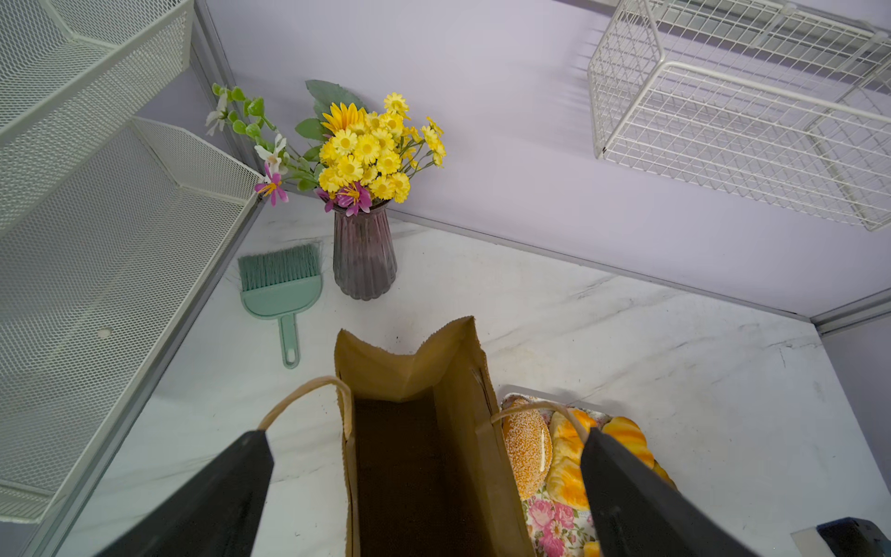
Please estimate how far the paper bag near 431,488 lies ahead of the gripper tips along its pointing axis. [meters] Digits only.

0.178

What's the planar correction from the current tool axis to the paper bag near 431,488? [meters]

left: 0.008 / down: 0.320

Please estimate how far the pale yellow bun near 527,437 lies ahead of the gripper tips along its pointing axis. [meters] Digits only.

0.212

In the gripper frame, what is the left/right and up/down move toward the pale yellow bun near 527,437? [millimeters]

right: 116 / down: 275

